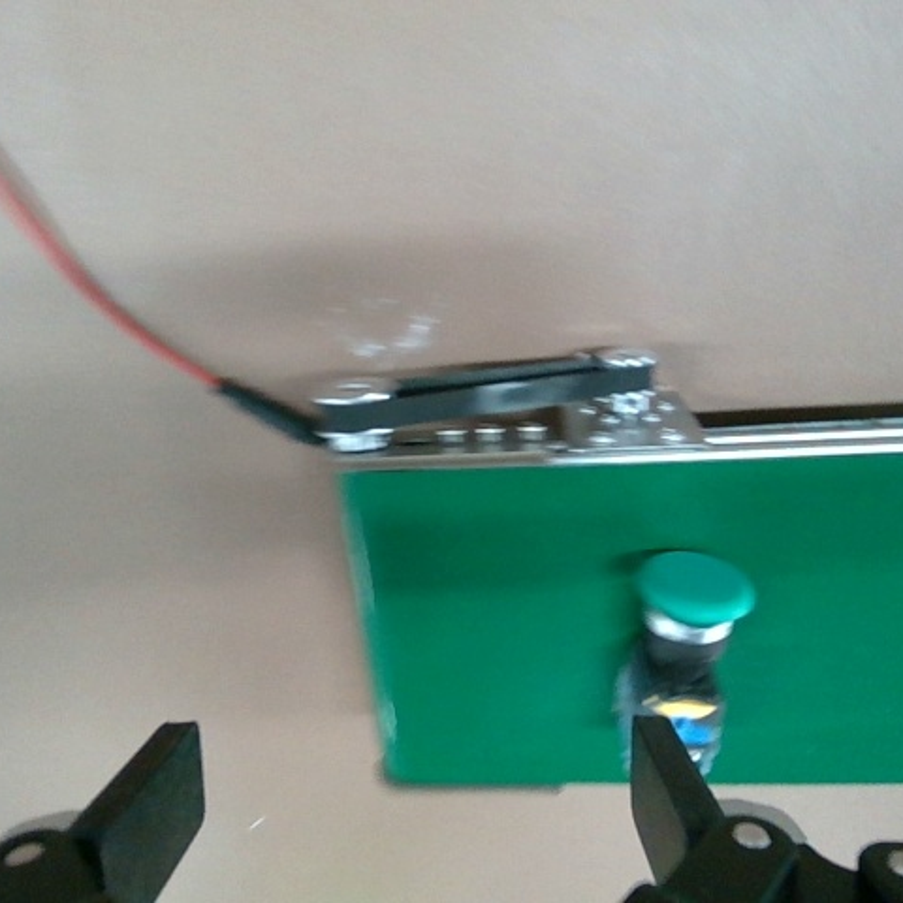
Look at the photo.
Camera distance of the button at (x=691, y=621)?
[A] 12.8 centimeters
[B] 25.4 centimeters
[B] 25.4 centimeters
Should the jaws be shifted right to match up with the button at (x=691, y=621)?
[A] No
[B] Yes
[B] Yes
